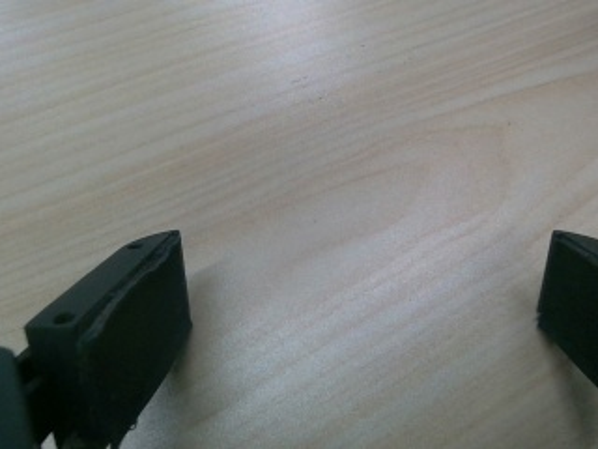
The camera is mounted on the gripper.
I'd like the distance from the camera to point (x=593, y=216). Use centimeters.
10.8 centimeters

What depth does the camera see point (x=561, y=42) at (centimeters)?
14.2 centimeters

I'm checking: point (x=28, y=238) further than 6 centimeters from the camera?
yes

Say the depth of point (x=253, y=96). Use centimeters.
13.5 centimeters

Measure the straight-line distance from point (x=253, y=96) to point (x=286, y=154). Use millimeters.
27 millimeters

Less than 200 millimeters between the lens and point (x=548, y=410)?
yes

